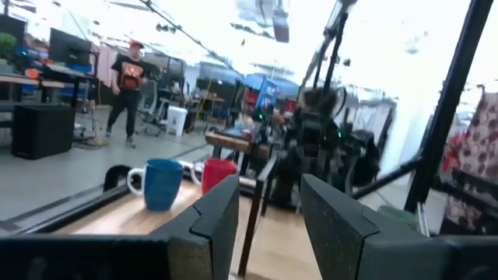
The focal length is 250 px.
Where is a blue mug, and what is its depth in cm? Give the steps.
Pixel: (161, 173)
Edge pixels: (145, 205), (161, 159)
Apparent span = √((161 - 145)² + (205 - 159)²) = 49 px
True span ≈ 11.1 cm
Distance from the camera = focal length · true span / apparent span = 250 · 11.1 / 49 = 56.6 cm
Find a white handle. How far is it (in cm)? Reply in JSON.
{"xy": [137, 171], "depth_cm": 55.0}
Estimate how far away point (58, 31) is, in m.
3.72
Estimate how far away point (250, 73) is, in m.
4.98
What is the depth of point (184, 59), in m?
5.16
